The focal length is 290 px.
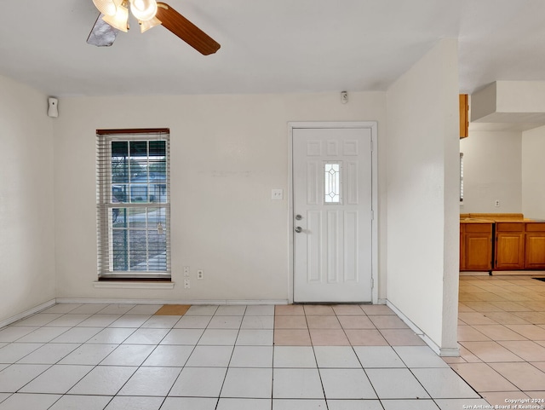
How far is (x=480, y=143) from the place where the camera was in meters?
4.88

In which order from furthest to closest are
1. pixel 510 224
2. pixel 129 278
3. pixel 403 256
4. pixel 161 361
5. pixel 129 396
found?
pixel 510 224 → pixel 129 278 → pixel 403 256 → pixel 161 361 → pixel 129 396

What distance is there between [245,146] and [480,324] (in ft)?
9.82

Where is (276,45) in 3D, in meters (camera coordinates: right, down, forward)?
(0.03, -1.25, 2.25)

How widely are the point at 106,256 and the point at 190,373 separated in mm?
2098

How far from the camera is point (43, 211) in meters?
3.24

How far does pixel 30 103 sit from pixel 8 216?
122 cm

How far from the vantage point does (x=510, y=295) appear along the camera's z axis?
3.60 metres

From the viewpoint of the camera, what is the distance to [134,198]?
3420mm

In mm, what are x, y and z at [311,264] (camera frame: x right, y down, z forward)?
(446, 686, 3307)

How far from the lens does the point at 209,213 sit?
3.31 m

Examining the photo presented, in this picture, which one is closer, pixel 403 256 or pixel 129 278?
pixel 403 256

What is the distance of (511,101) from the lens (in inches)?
124

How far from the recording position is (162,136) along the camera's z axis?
3.35m

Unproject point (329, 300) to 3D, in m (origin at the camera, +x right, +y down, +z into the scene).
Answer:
(0.66, 1.09, 3.30)

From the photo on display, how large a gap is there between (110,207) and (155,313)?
4.43 feet

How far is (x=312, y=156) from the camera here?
3.29 m

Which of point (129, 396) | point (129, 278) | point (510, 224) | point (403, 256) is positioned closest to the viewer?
point (129, 396)

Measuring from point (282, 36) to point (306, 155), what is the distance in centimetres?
138

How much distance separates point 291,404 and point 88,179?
3.15 meters

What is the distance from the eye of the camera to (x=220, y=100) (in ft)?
10.8

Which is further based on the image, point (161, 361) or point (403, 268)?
point (403, 268)
